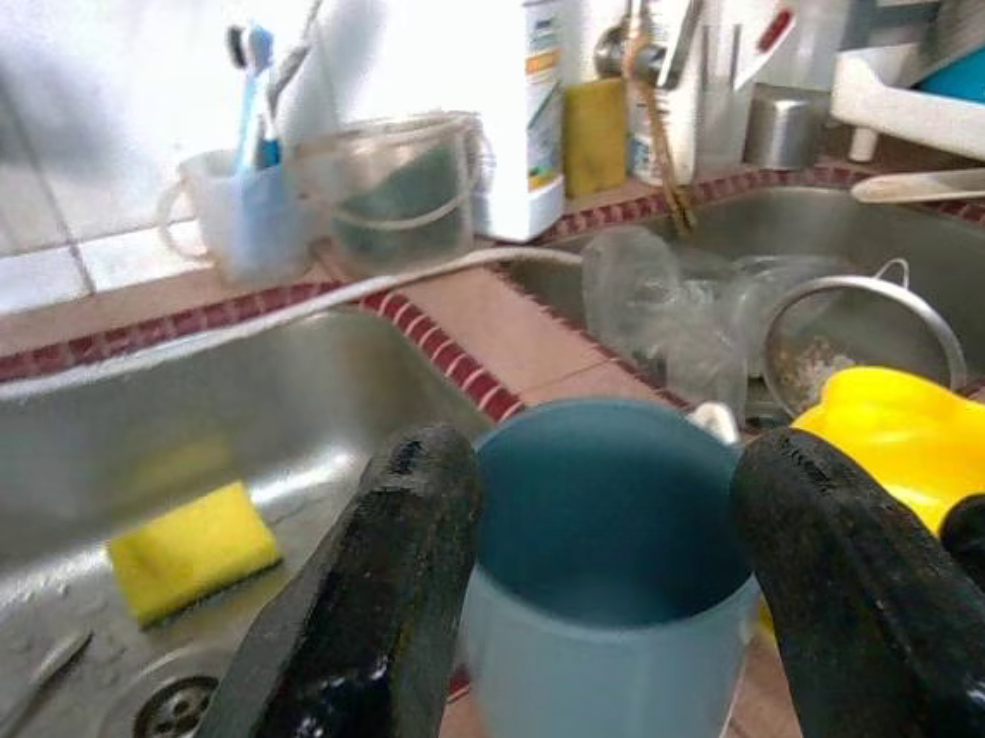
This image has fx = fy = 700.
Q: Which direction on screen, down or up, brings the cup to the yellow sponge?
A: down
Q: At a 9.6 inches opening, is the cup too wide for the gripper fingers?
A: no
